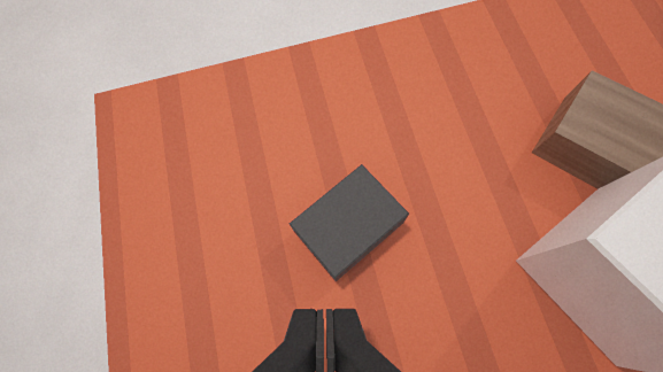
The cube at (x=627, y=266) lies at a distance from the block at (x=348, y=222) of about 96 millimetres.
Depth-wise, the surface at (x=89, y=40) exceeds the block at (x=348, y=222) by 63 millimetres.
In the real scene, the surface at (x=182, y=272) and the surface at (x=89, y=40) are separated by 158 millimetres, point to point.
